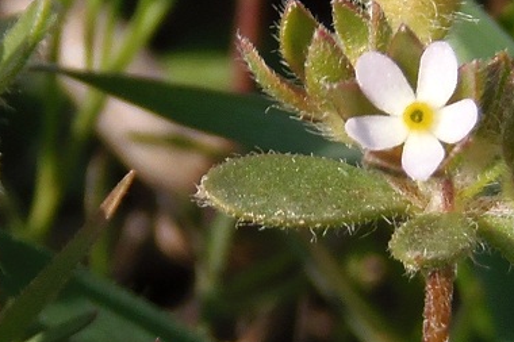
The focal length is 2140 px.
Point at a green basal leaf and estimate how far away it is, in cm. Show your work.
Position in the image: (302, 192)
Endpoints: (199, 187), (410, 198)
Apparent span = sqrt((410 - 199)**2 + (198 - 187)**2) = 211 px
Actual span ~ 1.1 cm
Depth = focal length * actual span / apparent span = 2140 * 1.1 / 211 = 11.2 cm
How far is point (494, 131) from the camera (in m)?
0.108
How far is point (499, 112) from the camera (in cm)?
10.7
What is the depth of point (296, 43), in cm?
11.1
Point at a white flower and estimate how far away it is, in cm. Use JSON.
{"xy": [413, 108], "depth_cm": 10.6}
